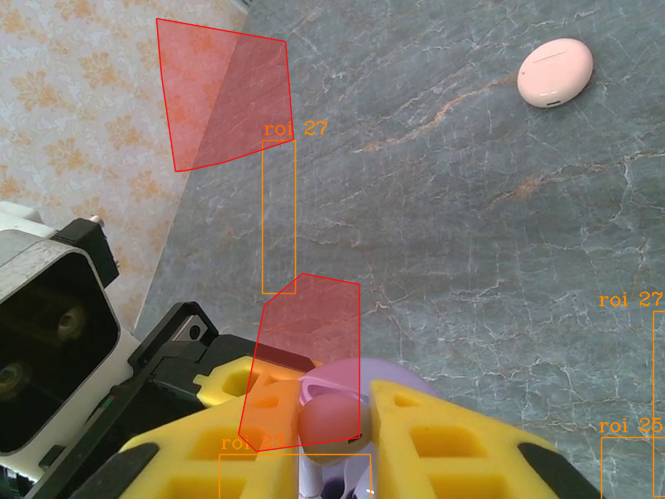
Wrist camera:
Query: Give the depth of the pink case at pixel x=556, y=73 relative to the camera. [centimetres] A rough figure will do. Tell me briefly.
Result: Roughly 29 centimetres.
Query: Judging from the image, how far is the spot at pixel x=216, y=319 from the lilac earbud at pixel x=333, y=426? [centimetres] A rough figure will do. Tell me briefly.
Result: Best guess: 45 centimetres.
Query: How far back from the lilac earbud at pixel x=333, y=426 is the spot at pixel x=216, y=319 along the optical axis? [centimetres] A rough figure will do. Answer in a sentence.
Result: My estimate is 42 centimetres.
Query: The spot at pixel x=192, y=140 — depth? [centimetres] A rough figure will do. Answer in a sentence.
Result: The spot at pixel x=192, y=140 sits about 75 centimetres away.
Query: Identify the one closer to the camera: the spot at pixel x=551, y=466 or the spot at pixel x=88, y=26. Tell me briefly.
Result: Going with the spot at pixel x=551, y=466.
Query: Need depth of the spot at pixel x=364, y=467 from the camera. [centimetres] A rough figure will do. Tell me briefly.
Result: Depth: 10 centimetres.
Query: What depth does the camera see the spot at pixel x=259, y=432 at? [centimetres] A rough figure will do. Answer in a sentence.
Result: The camera is 7 centimetres from the spot at pixel x=259, y=432.
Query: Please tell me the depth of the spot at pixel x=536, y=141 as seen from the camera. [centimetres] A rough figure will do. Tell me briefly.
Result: Looks like 30 centimetres.
